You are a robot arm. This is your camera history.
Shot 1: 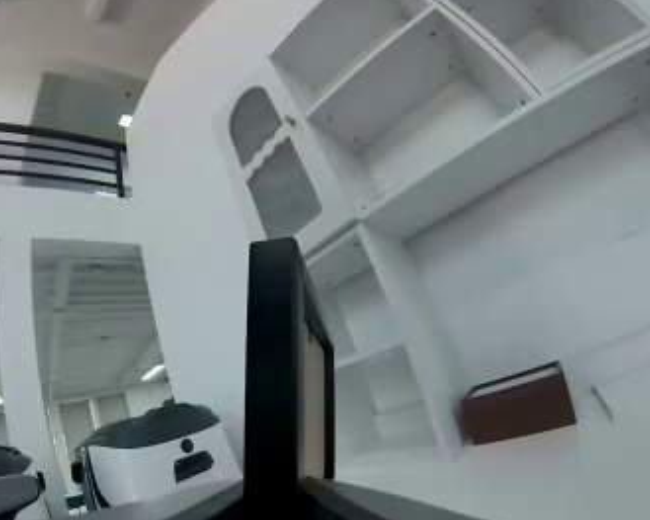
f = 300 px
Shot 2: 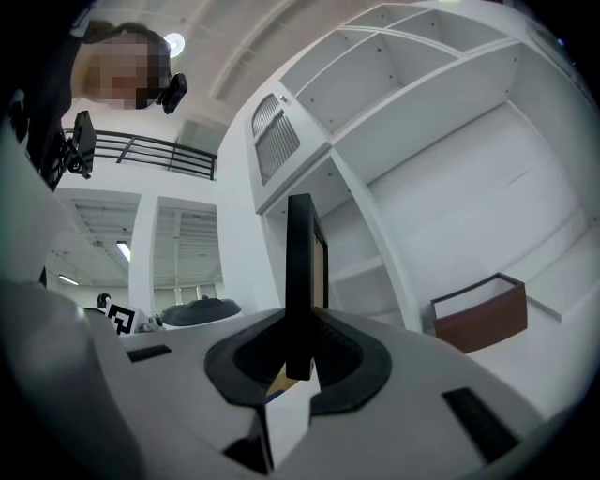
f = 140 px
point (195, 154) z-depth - 7 ft
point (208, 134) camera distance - 8 ft
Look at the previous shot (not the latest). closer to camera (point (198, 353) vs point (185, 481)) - point (185, 481)
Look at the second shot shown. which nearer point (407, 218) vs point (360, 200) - point (360, 200)
